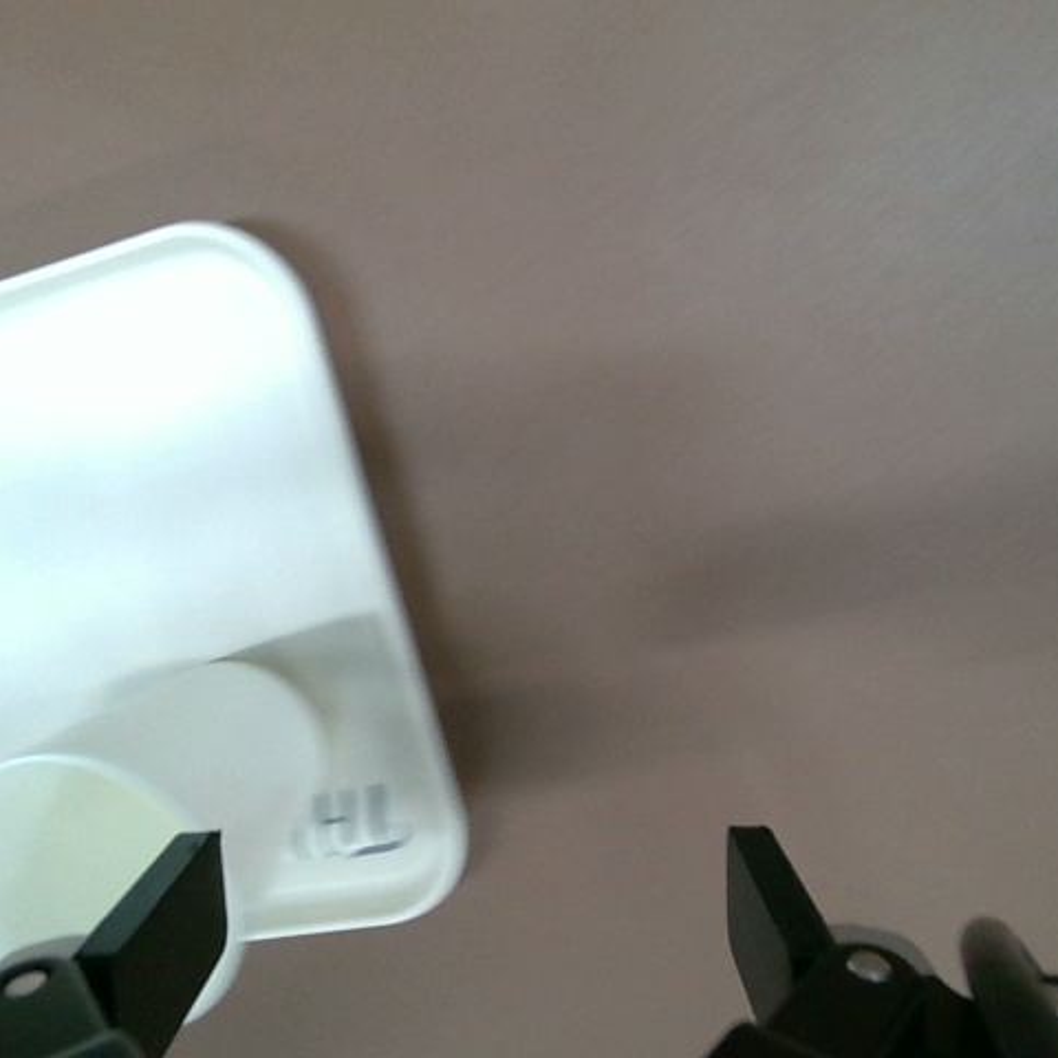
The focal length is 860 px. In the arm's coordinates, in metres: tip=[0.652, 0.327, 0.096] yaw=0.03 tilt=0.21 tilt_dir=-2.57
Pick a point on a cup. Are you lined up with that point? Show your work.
Cup: at (45, 838)
Going straight down, the gripper lands at: (550, 660)
Error right in the picture ~ -0.128 m
Error up in the picture ~ -0.035 m
Picture right, in the arm's axes = (cos(yaw), sin(yaw)) = (cos(0.03), sin(0.03)) = (1.000, 0.030)
Picture up, in the arm's axes = (-sin(yaw), cos(yaw)) = (-0.030, 1.000)
Move = error right * picture right + error up * picture up = -0.128 * (1.000, 0.030) + (-0.035) * (-0.030, 1.000) = (-0.127, -0.039) m
Target = tip + move = (0.652, 0.327) + (-0.127, -0.039) = (0.525, 0.288) m
Distance to move = sqrt((-0.127)**2 + (-0.039)**2) = 0.133 m
Lined up (within 0.02 m)? 0.133 >= 0.02, so no
